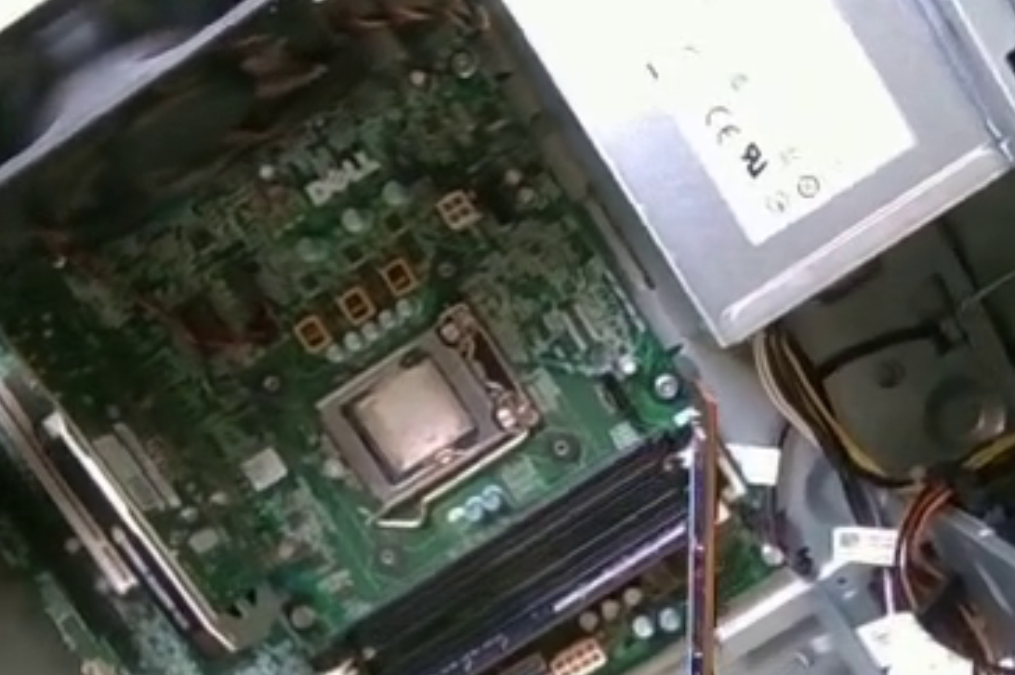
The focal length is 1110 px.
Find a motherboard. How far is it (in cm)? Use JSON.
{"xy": [294, 377], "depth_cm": 39.4}
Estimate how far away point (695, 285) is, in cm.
24.9
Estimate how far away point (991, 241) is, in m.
0.381
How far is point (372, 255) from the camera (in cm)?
38.9
